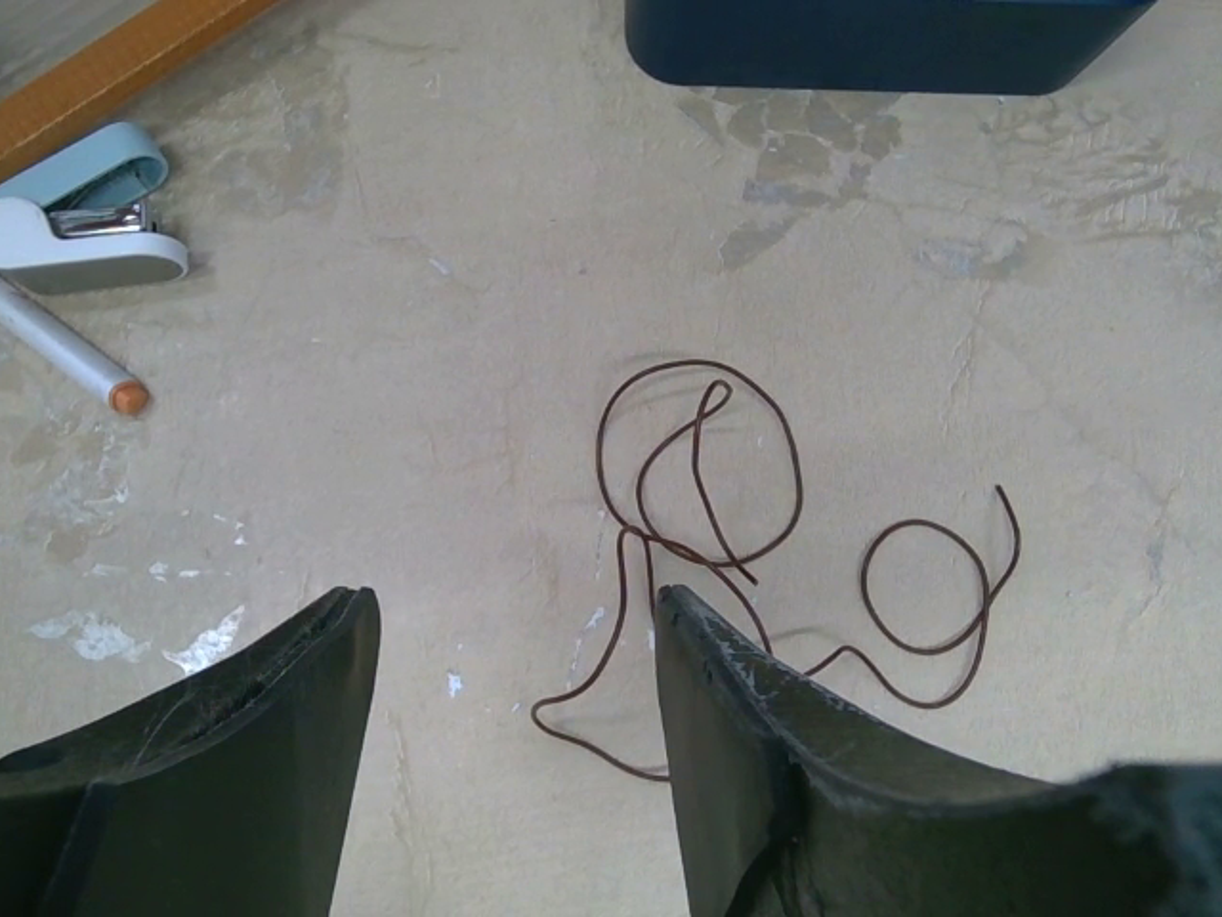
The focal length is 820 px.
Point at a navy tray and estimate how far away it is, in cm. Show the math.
Location: (890, 46)
Endpoints: (629, 47), (1106, 47)
Size in the image = 1106 − 629 = 477 px
Real size ≈ 17.2 cm
Depth = focal length × real size ÷ size in the image = 820 × 17.2 ÷ 477 = 29.6 cm
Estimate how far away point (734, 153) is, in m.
0.315
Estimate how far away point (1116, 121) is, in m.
0.322
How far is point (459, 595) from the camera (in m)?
0.289
